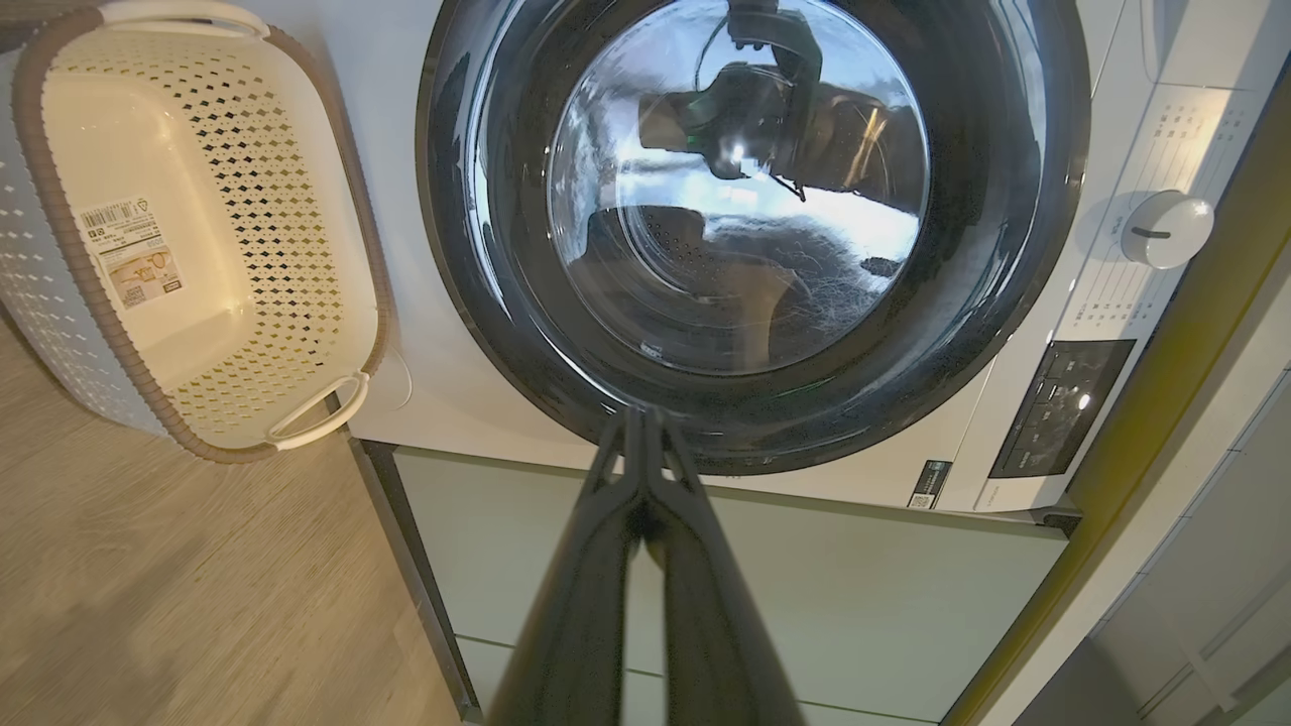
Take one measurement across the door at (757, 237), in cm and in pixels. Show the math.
Real size: about 48.6 cm
Edges: (429, 237), (1066, 237)
Size in the image = 1066 - 429 = 637 px
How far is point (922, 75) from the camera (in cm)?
33.3
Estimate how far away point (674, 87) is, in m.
0.373
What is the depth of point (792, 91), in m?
0.359
